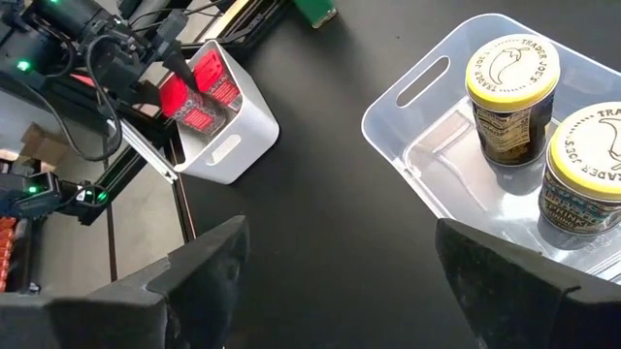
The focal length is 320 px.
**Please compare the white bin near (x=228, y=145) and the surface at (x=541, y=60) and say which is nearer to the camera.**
The surface at (x=541, y=60).

